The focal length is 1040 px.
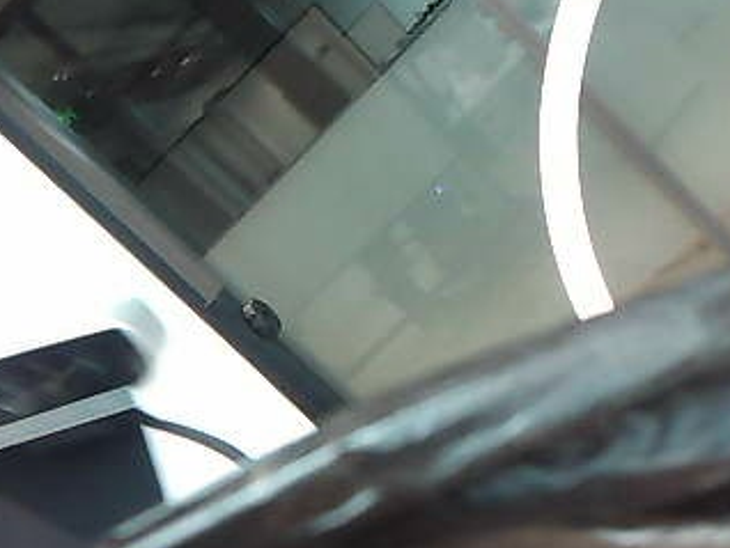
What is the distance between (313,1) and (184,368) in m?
2.135

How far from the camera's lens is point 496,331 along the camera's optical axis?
9.659 feet

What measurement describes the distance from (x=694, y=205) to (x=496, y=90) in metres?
0.635

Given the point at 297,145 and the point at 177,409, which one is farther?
the point at 297,145

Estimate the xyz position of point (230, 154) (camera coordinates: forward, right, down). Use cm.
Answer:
(317.9, -40.4, -36.1)

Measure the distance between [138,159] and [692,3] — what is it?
169.8cm

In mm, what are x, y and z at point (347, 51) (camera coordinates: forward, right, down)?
(3062, -50, -656)

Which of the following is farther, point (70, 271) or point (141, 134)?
point (141, 134)

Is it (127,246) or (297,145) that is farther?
(297,145)

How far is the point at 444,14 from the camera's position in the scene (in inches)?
109.82

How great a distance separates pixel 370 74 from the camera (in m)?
3.087

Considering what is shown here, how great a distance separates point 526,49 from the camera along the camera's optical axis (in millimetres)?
2794

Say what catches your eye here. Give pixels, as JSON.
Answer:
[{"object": "black garbage bag", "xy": [724, 478]}]

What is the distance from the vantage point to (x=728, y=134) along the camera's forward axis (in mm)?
2789

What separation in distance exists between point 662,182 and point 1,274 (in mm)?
2113

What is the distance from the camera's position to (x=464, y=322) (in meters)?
2.951

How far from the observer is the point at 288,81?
3109mm

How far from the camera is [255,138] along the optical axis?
3.150 m
